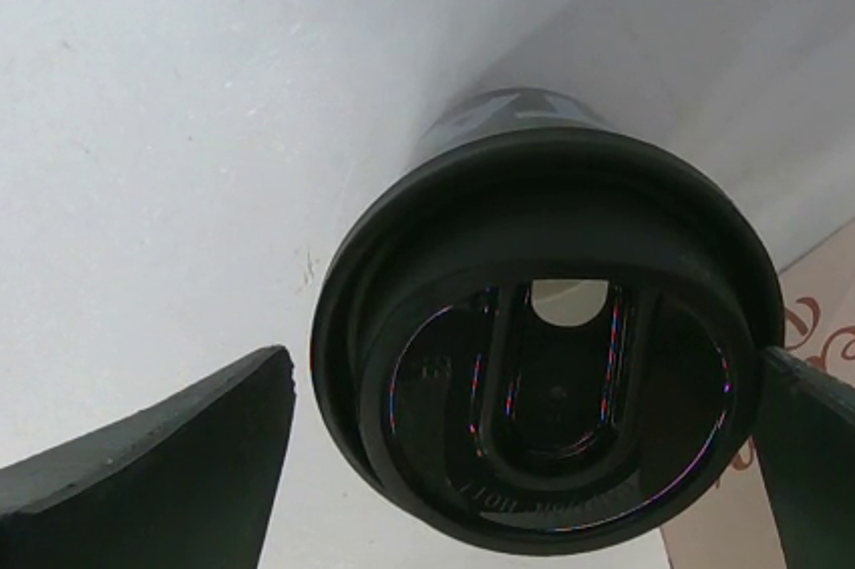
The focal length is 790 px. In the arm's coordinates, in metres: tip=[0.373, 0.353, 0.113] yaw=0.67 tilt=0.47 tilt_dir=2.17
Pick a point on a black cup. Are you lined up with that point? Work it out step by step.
Black cup: pixel (552, 308)
Going straight down, the gripper lands at: (518, 357)
Offset right in the picture ≈ 0.006 m
Offset up in the picture ≈ 0.018 m
Picture right, in the arm's axes = (cos(yaw), sin(yaw)) = (cos(0.67), sin(0.67)) = (0.784, 0.621)
Picture up, in the arm's axes = (-sin(yaw), cos(yaw)) = (-0.621, 0.784)
Move = offset right * picture right + offset up * picture up = 0.006 * (0.784, 0.621) + 0.018 * (-0.621, 0.784) = (-0.006, 0.018) m
Goal = tip + move = (0.373, 0.353) + (-0.006, 0.018) = (0.367, 0.371) m
Distance to move = sqrt((-0.006)^2 + 0.018^2) = 0.019 m
Lined up (within 0.02 m)? 0.019 < 0.02, so yes
